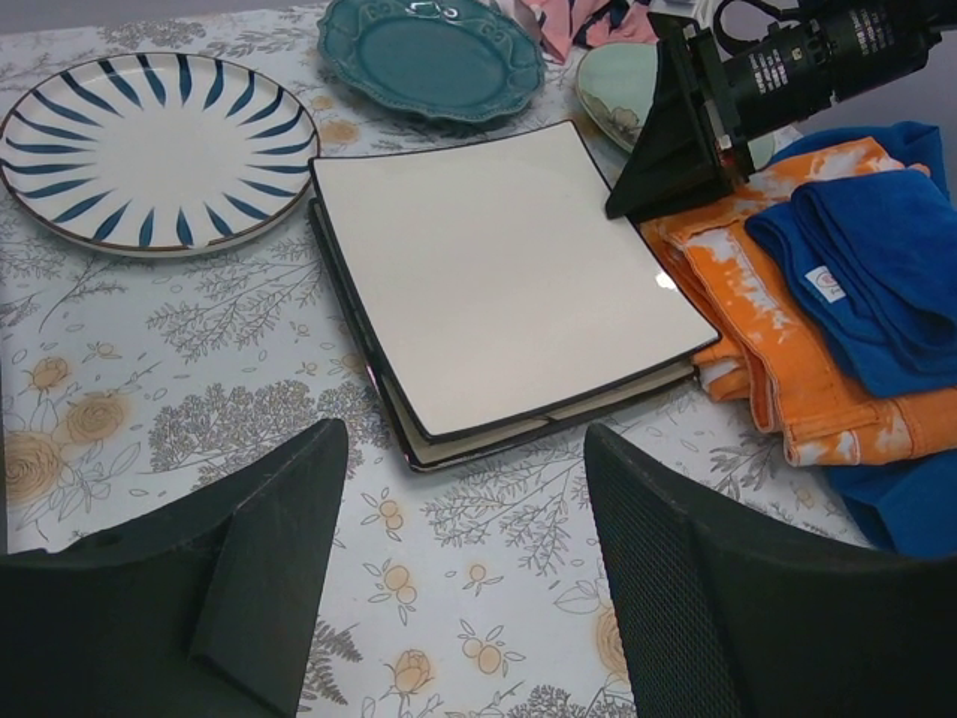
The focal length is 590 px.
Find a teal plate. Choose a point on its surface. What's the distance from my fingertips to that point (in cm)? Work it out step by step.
Where the fingertips would meet: at (461, 435), depth ≈ 14.9 cm
Teal plate: at (450, 59), depth ≈ 53.4 cm
Forward = object depth - fingertip depth = 53.4 - 14.9 = 38.5 cm
Right of the fingertips ≈ -1.3 cm
Down from the fingertips ≈ -29.8 cm
Straight-line distance = √(forward² + right² + down²) = √(38.5² + (-1.3)² + (-29.8)²) = 48.7 cm
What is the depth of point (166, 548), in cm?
7.1
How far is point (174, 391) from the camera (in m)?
0.327
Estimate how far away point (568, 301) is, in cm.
38.0
